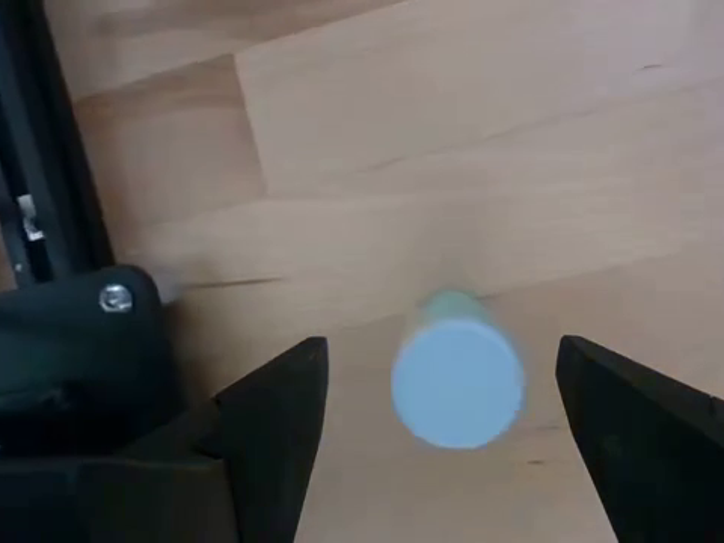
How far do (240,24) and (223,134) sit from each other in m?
0.035

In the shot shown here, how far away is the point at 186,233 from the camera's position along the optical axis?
17.1cm

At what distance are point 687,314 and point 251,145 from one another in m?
0.150

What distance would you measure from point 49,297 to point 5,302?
0.014 meters

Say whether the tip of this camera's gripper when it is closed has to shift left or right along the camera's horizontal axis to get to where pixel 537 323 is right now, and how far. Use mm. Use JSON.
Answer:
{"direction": "right", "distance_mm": 39}

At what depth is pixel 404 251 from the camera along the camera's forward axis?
0.159m

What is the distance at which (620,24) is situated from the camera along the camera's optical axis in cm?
14.0

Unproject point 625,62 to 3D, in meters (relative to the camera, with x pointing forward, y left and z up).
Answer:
(0.141, -0.079, 0.063)

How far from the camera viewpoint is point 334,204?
0.161 meters

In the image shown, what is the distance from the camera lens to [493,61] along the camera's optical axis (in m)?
0.148

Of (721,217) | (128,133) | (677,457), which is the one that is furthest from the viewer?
(128,133)

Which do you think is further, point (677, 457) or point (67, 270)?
point (67, 270)

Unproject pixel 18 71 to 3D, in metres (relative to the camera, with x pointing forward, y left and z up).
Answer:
(0.160, 0.108, 0.063)

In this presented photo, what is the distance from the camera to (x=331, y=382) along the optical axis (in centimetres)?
16.7

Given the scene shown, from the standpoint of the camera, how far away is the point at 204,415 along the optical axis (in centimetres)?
7.0

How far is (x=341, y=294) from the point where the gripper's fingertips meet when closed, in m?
0.062

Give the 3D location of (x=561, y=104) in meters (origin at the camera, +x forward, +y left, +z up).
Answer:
(0.145, -0.061, 0.051)

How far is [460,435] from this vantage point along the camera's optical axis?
9.7 cm

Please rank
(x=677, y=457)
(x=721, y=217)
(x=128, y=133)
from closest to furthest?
(x=677, y=457) → (x=721, y=217) → (x=128, y=133)

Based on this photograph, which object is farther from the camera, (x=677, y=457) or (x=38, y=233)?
(x=38, y=233)

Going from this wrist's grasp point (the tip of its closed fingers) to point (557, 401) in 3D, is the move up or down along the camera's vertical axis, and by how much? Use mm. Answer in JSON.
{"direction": "down", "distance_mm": 23}

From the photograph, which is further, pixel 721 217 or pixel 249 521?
pixel 721 217

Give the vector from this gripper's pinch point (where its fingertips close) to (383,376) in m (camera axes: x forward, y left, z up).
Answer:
(0.056, 0.010, -0.015)

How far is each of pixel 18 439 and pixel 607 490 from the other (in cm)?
15.4

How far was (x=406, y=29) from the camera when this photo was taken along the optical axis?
0.151 metres

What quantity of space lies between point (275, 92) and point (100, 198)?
72 millimetres

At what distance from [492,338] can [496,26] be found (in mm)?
104
